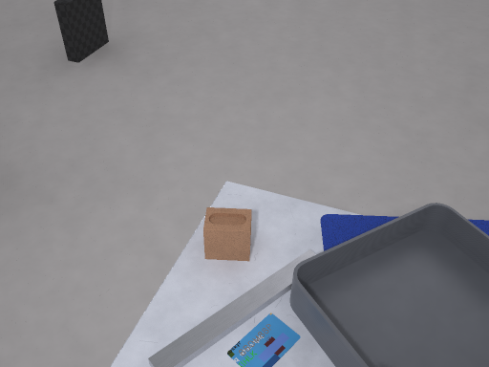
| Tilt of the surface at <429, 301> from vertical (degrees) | 90 |
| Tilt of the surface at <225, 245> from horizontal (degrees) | 90 |
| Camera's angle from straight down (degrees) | 50 |
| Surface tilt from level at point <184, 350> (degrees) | 0 |
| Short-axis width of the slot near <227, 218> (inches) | 0.9 |
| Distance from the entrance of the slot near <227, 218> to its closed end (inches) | 0.3 |
